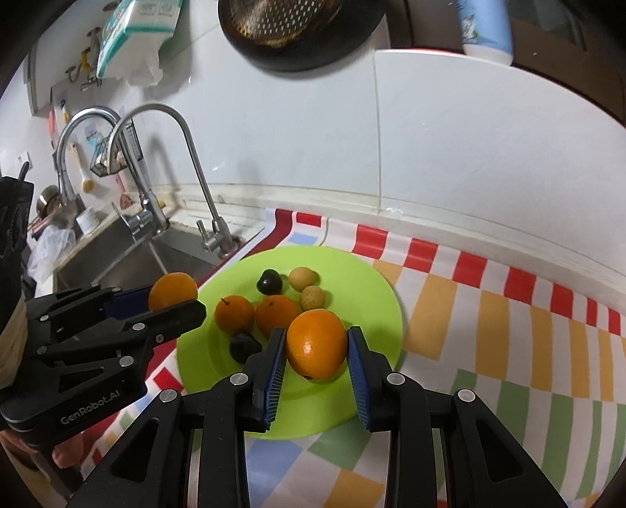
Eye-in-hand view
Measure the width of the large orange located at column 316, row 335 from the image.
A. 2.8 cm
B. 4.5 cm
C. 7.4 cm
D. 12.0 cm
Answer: A.
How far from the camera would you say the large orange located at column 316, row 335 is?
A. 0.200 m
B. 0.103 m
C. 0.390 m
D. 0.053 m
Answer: B.
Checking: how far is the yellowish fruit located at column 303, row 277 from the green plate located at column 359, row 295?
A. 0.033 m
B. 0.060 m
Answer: B.
